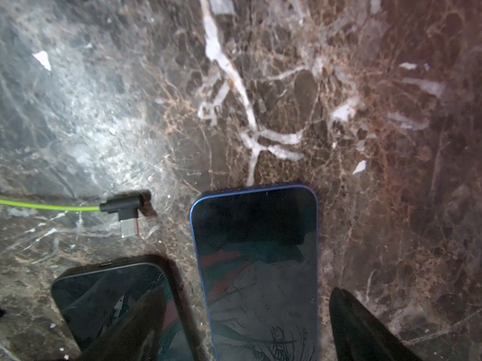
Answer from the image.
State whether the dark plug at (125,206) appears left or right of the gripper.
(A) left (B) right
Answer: (A) left
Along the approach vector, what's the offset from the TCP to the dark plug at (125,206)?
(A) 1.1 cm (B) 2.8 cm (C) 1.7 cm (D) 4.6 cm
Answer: (B) 2.8 cm
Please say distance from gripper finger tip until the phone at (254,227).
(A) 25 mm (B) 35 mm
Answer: (B) 35 mm
